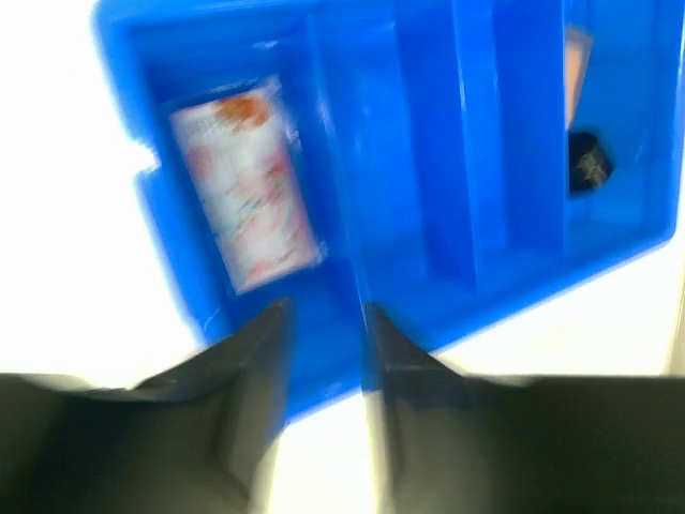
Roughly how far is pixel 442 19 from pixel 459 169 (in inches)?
3.29

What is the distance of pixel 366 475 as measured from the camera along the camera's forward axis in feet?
1.189

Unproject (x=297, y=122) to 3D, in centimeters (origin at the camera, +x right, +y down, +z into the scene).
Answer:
(-2.6, -7.9, 24.7)

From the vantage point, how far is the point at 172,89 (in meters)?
0.221

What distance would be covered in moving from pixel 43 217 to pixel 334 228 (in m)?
0.156

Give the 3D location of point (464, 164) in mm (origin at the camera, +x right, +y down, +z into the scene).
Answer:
(73, -55, 252)

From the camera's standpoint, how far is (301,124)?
0.793ft

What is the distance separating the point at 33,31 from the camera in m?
0.200

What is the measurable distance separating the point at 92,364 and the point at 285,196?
0.501 ft

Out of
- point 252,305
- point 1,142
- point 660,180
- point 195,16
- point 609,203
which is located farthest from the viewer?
point 609,203

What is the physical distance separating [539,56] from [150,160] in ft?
0.824

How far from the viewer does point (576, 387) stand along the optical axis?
34 mm

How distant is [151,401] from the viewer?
0.042m

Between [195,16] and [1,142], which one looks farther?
[1,142]

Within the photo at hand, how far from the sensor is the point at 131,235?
0.787 ft

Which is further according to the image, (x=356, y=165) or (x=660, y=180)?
(x=660, y=180)

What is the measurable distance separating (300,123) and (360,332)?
0.429 ft

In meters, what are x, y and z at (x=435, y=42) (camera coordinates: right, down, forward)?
(0.053, -0.123, 0.241)

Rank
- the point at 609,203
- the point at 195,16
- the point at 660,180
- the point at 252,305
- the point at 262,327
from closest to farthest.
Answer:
the point at 262,327 → the point at 195,16 → the point at 252,305 → the point at 660,180 → the point at 609,203

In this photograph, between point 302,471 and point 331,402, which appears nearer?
point 331,402

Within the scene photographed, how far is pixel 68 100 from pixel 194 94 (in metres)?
0.062

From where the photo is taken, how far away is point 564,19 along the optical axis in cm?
25.4

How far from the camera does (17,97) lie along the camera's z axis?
0.204 metres
